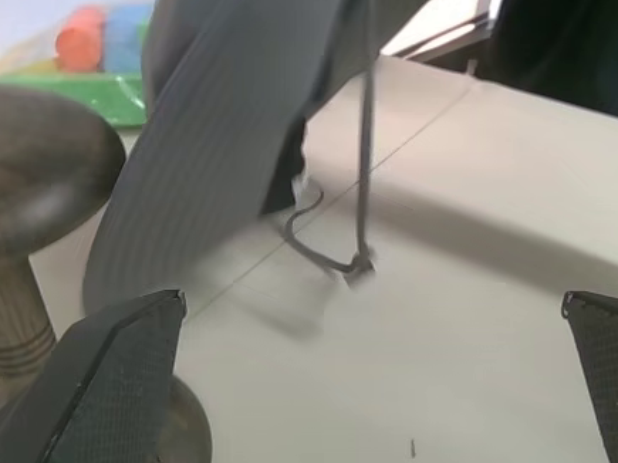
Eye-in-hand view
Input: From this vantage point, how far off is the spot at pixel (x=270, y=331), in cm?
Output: The estimated depth of the spot at pixel (x=270, y=331) from the camera is 34.9 centimetres.
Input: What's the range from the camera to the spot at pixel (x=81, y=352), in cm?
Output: Looking through the camera, the spot at pixel (x=81, y=352) is about 7.2 centimetres away.
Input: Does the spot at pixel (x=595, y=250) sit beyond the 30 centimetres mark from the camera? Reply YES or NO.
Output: YES.
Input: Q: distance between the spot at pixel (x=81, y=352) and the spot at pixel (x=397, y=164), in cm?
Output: A string stretched from the spot at pixel (x=81, y=352) to the spot at pixel (x=397, y=164) would measure 46.0 centimetres.
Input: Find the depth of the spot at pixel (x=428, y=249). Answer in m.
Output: Measured from the camera, the spot at pixel (x=428, y=249) is 0.415 metres away.
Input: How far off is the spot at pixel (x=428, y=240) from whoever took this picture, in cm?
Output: The spot at pixel (x=428, y=240) appears at a camera distance of 42.4 centimetres.
